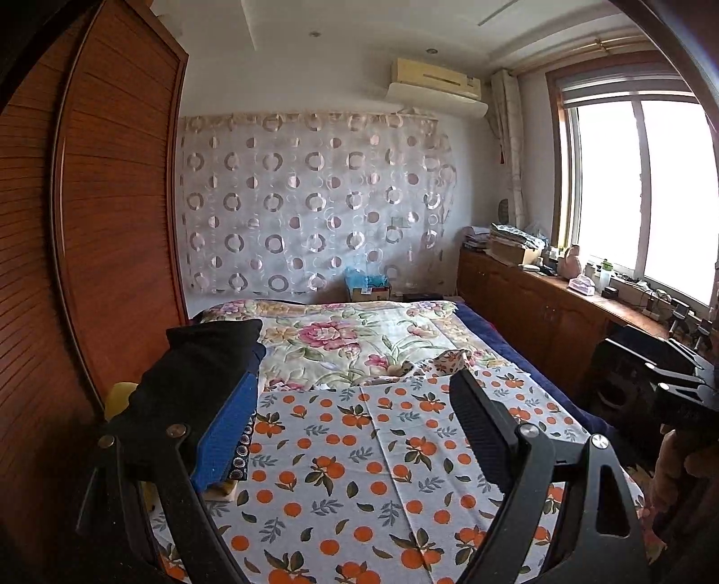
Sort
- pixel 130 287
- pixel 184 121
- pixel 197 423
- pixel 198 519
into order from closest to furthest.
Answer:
pixel 198 519 → pixel 197 423 → pixel 130 287 → pixel 184 121

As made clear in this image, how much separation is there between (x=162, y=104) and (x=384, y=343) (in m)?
1.379

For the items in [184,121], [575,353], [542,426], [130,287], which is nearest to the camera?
[542,426]

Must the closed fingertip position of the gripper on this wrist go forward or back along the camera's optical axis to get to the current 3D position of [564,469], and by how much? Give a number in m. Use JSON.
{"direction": "back", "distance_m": 0.077}

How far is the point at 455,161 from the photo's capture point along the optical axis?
1.946 meters

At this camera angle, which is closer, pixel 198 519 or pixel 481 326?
pixel 198 519

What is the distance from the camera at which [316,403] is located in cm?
41.8

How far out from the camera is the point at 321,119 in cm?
168.8

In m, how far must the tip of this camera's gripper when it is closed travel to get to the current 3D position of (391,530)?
0.222

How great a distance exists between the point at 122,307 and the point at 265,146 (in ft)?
5.004

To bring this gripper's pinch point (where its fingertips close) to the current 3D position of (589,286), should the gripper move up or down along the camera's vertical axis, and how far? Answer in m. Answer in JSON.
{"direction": "up", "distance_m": 0.126}

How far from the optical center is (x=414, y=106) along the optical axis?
174.4 cm

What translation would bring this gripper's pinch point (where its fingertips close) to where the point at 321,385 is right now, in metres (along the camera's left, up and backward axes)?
(0.098, -0.222, -0.713)

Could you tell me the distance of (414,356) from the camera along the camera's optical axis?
1.040m

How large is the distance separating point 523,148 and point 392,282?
156.9 cm

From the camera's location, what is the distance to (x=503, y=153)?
5.844 feet

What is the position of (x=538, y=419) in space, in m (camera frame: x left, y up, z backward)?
(-0.318, -0.200, -0.371)

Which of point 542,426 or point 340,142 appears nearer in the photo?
point 542,426

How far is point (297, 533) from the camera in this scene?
209mm

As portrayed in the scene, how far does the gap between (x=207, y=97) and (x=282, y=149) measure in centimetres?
79.7

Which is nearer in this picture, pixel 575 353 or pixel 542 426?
pixel 542 426

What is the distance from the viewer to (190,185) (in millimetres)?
1654

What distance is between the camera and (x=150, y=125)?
0.665 meters

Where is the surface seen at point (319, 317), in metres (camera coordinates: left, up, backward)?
(0.163, -0.071, -1.361)

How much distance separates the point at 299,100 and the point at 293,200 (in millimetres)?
788

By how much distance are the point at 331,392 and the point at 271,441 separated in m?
0.138

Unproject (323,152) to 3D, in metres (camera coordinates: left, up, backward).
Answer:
(0.212, 1.079, -1.778)
